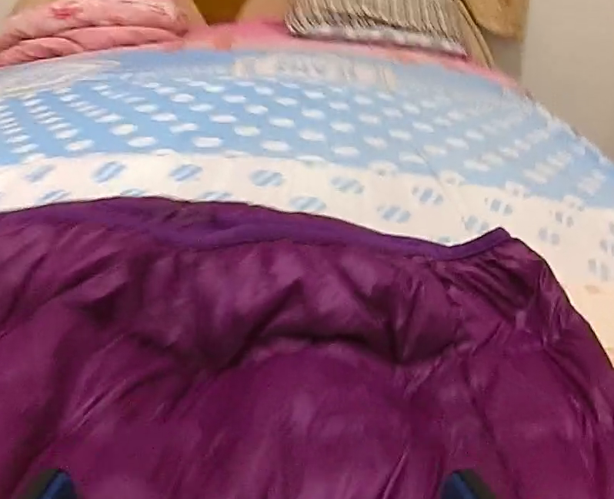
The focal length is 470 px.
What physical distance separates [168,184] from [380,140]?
0.858ft

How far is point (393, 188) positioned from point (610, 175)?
412 mm

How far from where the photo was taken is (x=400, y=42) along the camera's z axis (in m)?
1.30

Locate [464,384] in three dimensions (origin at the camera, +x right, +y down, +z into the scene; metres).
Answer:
(0.067, 0.054, 0.186)

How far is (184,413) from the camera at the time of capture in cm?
16.0

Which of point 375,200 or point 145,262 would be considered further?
point 375,200

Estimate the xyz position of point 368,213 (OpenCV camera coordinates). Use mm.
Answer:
(51, -30, 386)

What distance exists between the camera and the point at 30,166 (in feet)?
1.41

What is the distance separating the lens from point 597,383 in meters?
0.17

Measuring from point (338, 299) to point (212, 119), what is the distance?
42.3 cm

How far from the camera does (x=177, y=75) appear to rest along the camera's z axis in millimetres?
788

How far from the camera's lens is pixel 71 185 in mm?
394

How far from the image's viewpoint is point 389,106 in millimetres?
687

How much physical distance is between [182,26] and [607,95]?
63.45 inches

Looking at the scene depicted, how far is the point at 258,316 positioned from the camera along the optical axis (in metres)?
0.20

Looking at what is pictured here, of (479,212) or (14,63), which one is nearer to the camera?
(479,212)

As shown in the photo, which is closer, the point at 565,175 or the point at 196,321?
the point at 196,321

